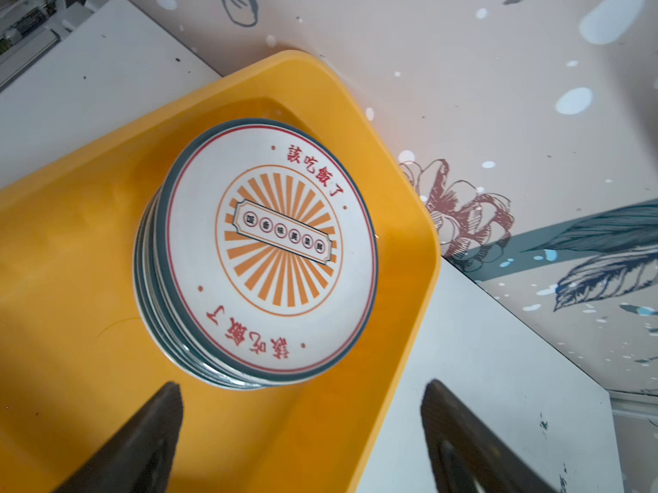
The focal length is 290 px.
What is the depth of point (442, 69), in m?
0.248
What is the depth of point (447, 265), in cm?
43.2
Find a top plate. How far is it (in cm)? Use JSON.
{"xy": [269, 245], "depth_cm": 21.7}
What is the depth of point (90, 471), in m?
0.061
